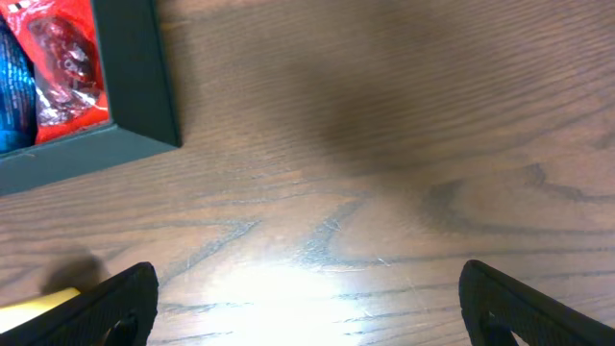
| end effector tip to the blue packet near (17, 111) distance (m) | 0.289 |
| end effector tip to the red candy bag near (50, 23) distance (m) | 0.270 |
